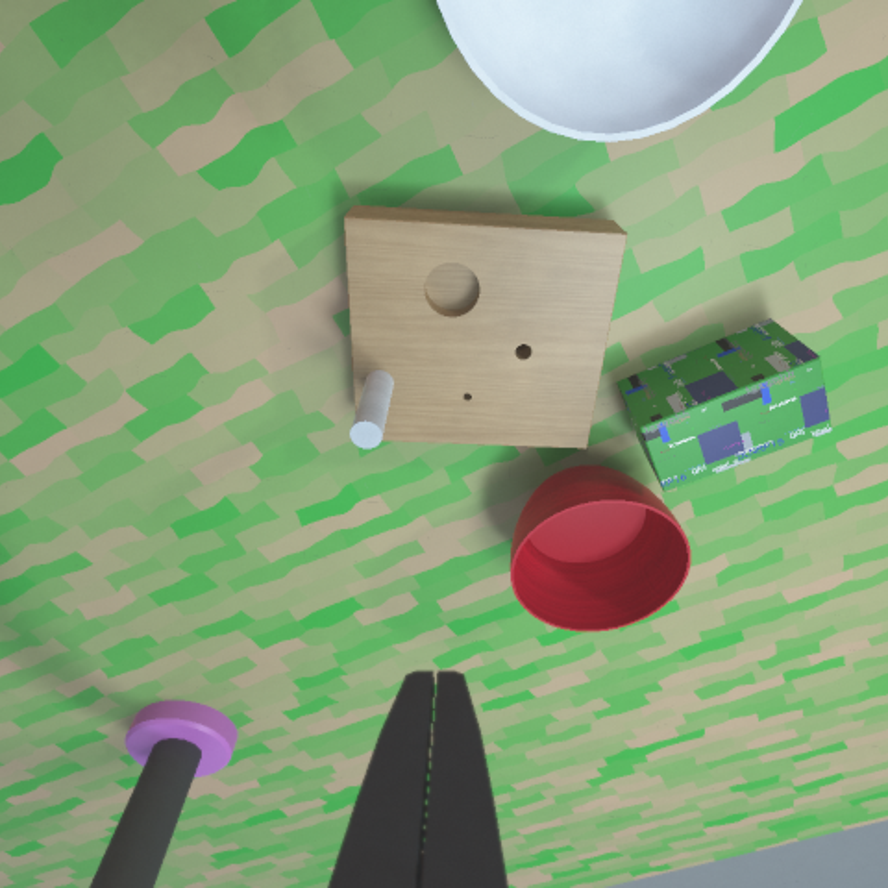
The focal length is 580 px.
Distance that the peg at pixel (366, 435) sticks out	5 cm
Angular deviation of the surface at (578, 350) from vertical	90 deg
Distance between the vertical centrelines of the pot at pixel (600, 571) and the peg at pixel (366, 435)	17 cm
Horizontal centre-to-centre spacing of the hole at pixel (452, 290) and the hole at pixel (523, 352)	5 cm
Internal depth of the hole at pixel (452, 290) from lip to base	1 cm
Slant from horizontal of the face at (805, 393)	0 deg
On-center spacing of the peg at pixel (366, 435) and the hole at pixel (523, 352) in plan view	8 cm
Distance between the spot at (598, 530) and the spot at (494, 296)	19 cm
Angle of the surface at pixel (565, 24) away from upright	88 deg
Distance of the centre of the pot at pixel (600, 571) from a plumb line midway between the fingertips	17 cm
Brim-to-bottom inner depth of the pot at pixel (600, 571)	5 cm
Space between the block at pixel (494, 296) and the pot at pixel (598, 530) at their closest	2 cm
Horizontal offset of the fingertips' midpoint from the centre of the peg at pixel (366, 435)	5 cm
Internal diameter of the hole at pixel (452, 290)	3 cm
